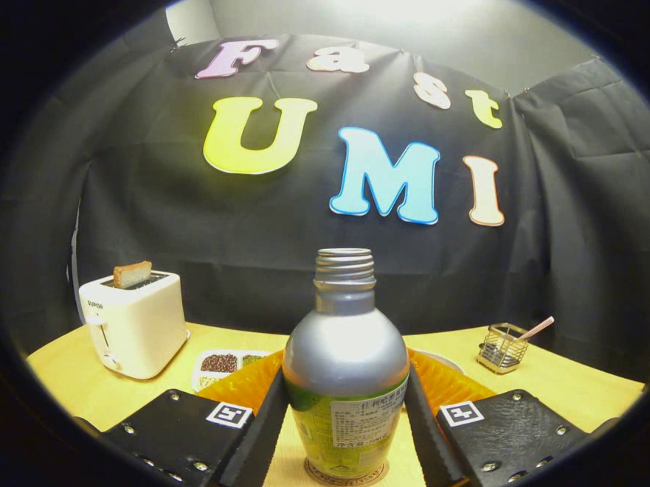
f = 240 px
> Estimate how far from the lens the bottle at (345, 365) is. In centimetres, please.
Maybe 8.4 centimetres.
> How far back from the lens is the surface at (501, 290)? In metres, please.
Around 0.678 metres.
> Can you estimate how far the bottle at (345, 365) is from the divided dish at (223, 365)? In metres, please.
They're about 0.317 metres apart.
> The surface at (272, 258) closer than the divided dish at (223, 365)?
No
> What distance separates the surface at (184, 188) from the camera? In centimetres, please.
It's 53.1 centimetres away.
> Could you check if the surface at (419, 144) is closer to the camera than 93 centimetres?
Yes
